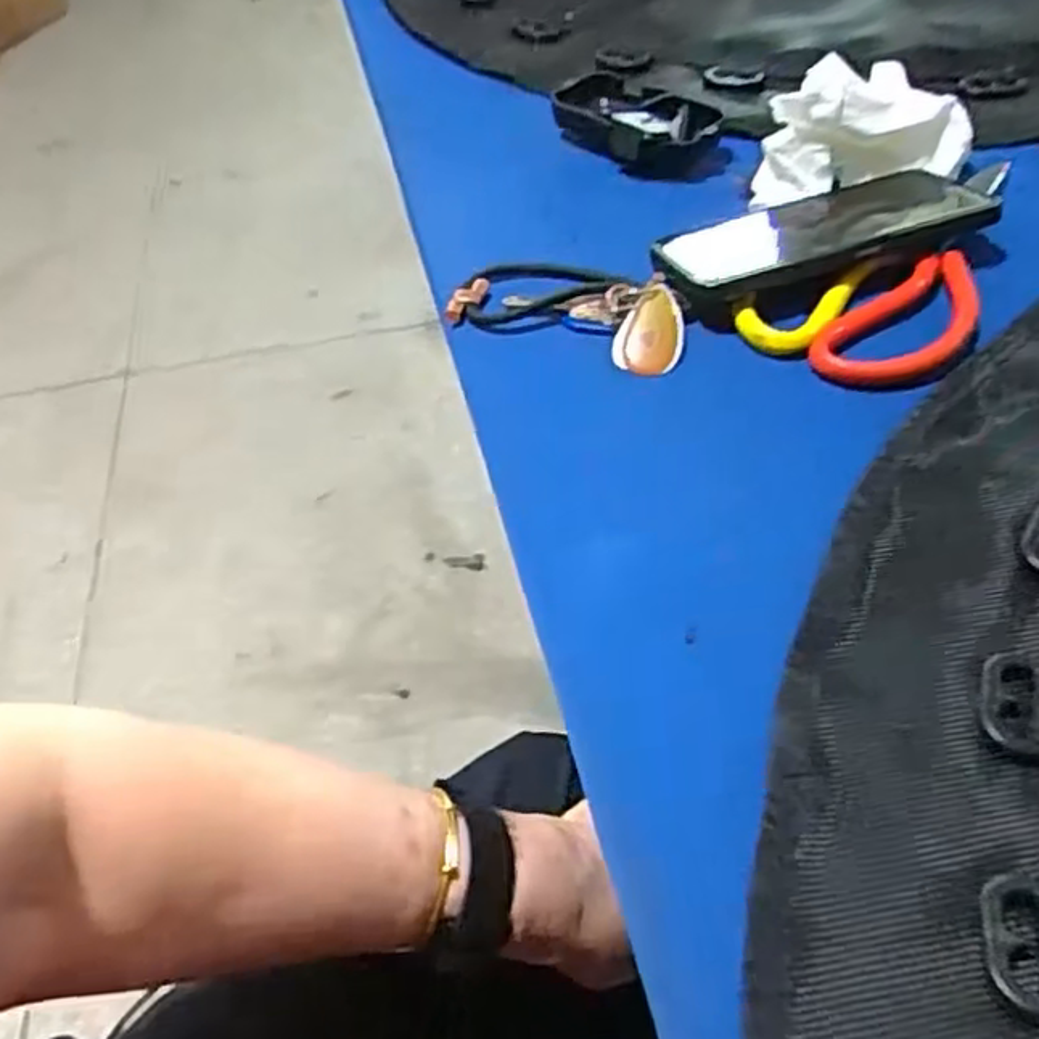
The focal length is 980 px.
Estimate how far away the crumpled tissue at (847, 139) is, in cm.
55.7
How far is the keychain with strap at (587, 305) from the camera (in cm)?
49.6
